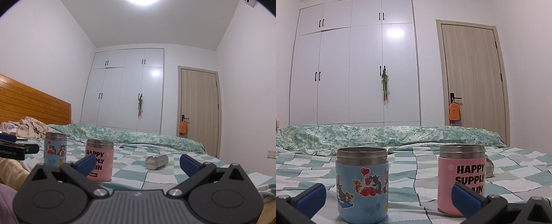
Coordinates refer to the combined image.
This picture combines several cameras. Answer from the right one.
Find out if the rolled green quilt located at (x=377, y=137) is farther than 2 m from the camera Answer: No.
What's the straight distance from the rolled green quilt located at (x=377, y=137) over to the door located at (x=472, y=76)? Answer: 1.76 m.
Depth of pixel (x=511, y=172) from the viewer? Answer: 0.55 m.
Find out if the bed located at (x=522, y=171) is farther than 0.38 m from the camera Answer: Yes.
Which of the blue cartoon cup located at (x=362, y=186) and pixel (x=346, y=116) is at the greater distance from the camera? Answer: Pixel (x=346, y=116).
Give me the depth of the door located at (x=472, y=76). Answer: 2.52 m.
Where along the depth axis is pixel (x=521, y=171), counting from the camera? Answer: 0.53 m.
